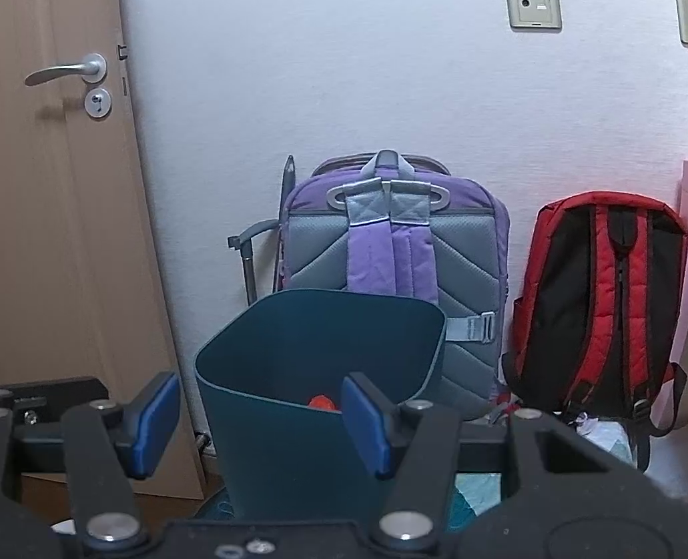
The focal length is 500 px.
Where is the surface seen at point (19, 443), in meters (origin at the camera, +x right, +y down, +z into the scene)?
(-0.060, 0.032, 0.075)

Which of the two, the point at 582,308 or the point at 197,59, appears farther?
the point at 197,59

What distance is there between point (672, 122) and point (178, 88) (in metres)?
0.87

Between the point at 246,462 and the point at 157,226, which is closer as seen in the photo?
the point at 246,462

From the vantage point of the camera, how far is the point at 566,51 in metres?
0.66

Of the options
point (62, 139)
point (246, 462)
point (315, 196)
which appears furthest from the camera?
point (62, 139)

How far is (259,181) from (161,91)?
0.26 metres

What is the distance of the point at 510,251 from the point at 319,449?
0.53 m

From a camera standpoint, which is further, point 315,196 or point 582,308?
point 582,308

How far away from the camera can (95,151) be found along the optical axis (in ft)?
2.59

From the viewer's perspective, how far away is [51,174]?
803mm

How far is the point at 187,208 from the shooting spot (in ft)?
3.03

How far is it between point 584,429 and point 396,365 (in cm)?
37.6

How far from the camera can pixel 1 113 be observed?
2.462ft

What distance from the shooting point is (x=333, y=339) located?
61.1 centimetres

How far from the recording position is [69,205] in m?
0.83

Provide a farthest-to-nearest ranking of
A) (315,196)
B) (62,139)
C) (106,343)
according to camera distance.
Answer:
(106,343)
(62,139)
(315,196)

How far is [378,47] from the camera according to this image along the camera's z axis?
28.71 inches

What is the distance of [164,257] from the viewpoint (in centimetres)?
97.9

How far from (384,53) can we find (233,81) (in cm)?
26.9

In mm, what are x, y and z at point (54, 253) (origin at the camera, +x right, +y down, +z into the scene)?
(-573, -51, 865)

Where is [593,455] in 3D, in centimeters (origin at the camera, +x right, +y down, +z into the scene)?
(4.5, 3.1, 7.6)

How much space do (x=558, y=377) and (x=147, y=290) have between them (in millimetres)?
748
